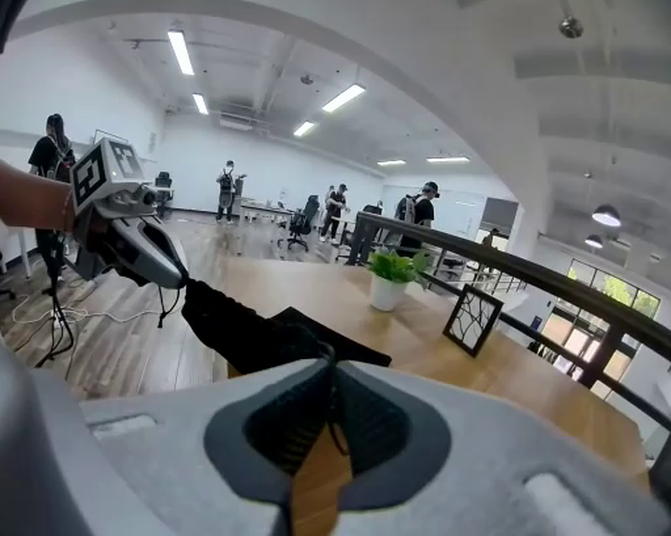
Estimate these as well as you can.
distance from camera to the spot at pixel [212, 152]:
4.43 meters.
camera depth of the spot at pixel [372, 108]:
3.50 meters.
the spot at pixel [465, 374] z distance from camera:
0.35 meters.
distant one of the spot at pixel [414, 109], the spot at pixel [450, 346]:
The spot at pixel [414, 109].
the spot at pixel [174, 173] z-depth:
4.22 meters.
the spot at pixel [300, 155]–the spot at pixel [212, 152] distance:
2.49 meters.
depth of the spot at pixel [300, 155]:
5.15 meters.
